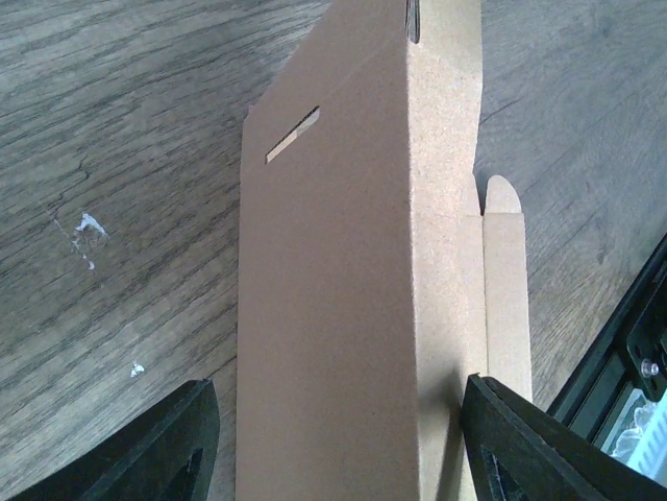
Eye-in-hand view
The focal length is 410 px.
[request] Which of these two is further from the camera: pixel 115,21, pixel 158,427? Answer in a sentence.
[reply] In terms of distance to the camera, between pixel 115,21 and pixel 158,427 the larger belongs to pixel 115,21.
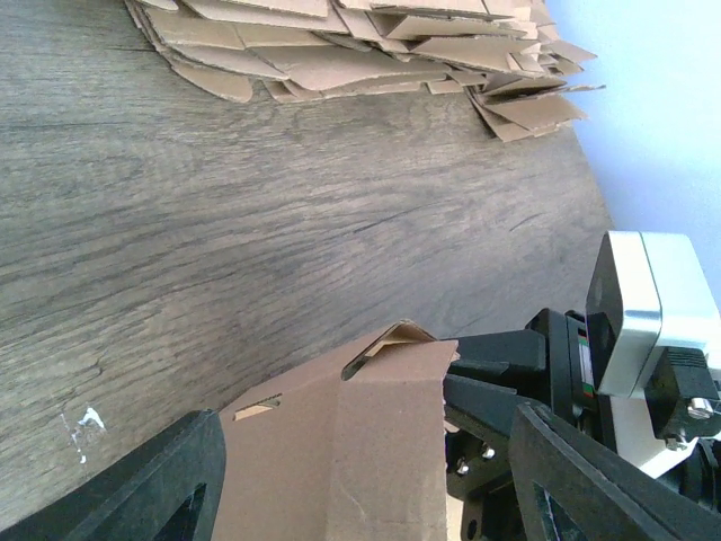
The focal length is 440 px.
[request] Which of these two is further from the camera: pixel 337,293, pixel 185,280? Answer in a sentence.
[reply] In terms of distance to the camera, between pixel 337,293 and pixel 185,280 the larger belongs to pixel 337,293.
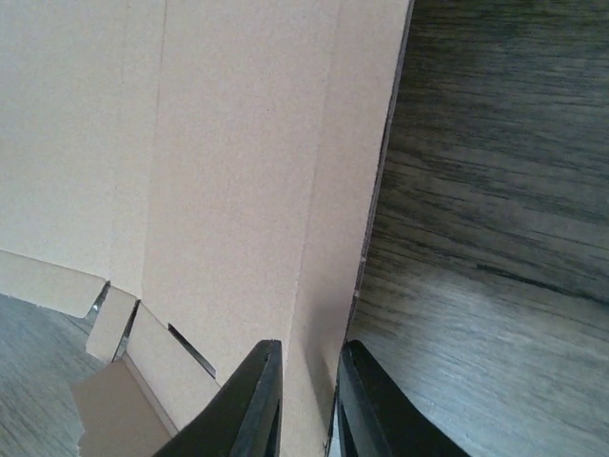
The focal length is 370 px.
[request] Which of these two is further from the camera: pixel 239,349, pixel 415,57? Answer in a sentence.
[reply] In terms of distance to the camera, between pixel 239,349 and pixel 415,57 the larger belongs to pixel 239,349.
